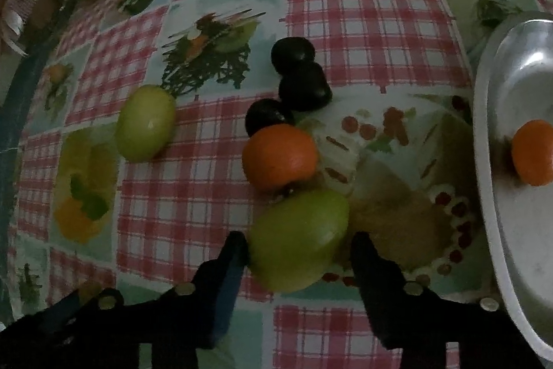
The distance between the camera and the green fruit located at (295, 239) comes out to 4 in.
